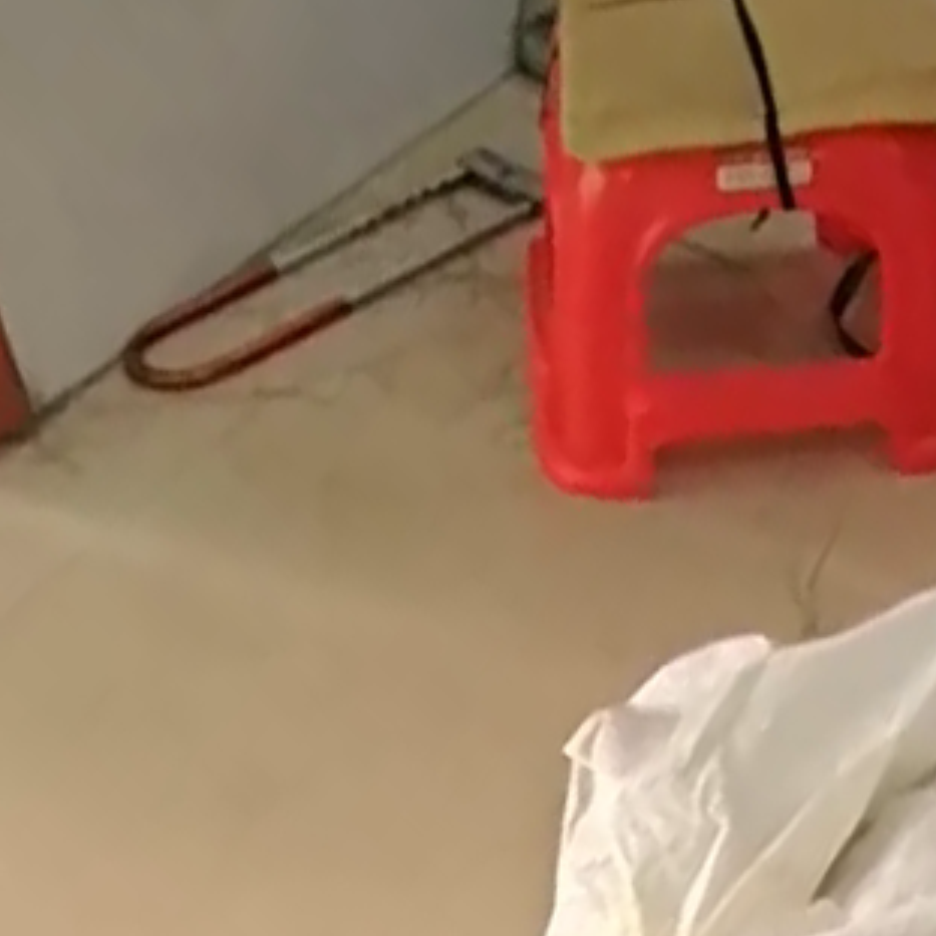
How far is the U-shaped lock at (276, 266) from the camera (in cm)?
140.3
